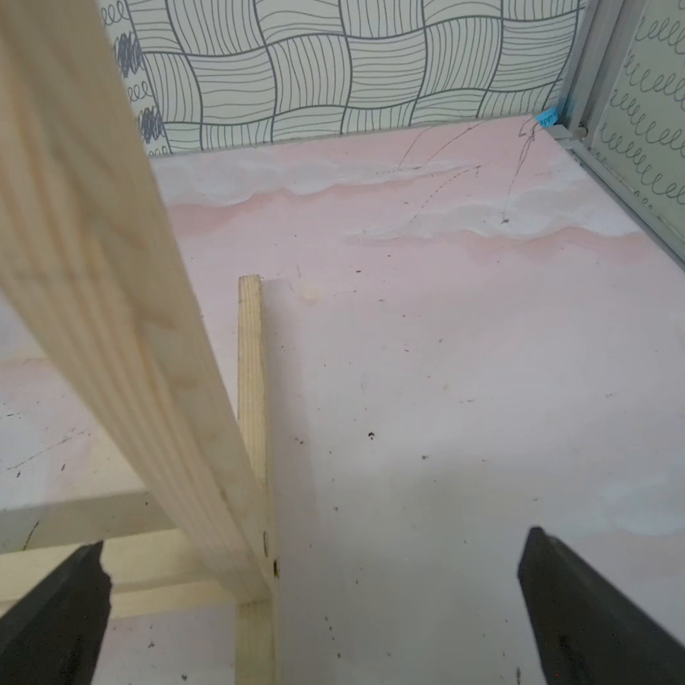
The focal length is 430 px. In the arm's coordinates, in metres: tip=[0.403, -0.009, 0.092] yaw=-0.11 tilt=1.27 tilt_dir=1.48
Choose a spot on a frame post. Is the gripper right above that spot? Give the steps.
Frame post: at (0, 173)
Going straight down, the gripper lands at: (325, 647)
Error right in the picture ≈ -0.023 m
Error up in the picture ≈ 0.001 m
Picture right, in the arm's axes = (cos(yaw), sin(yaw)) = (cos(-0.11), sin(-0.11)) = (0.994, -0.110)
Picture up, in the arm's axes = (-sin(yaw), cos(yaw)) = (0.110, 0.994)
Move = error right * picture right + error up * picture up = -0.023 * (0.994, -0.110) + 0.001 * (0.110, 0.994) = (-0.023, 0.004) m
Target = tip + move = (0.403, -0.009) + (-0.023, 0.004) = (0.380, -0.005) m
Length of the move = sqrt((-0.023)^2 + 0.004^2) = 0.023 m
Lined up (within 0.02 m)? 0.023 >= 0.02, so no
